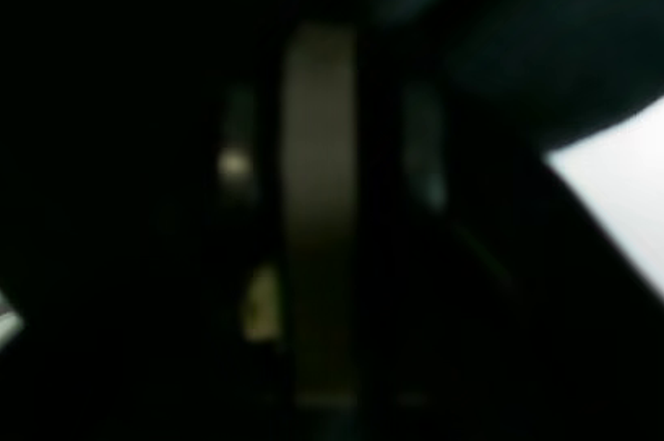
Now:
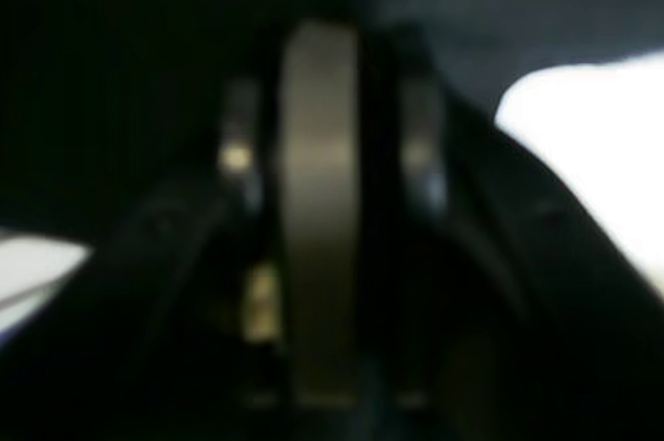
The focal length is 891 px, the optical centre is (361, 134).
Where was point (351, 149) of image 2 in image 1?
on the gripper
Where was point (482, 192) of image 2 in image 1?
on the gripper
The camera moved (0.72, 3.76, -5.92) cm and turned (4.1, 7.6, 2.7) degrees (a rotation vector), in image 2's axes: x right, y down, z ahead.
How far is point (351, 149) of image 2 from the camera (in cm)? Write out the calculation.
In image 1: it moves with the camera, so can't triangulate
Depth ≈ 9.8 cm
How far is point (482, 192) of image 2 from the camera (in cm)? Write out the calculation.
In image 1: it moves with the camera, so can't triangulate
Depth ≈ 8.9 cm
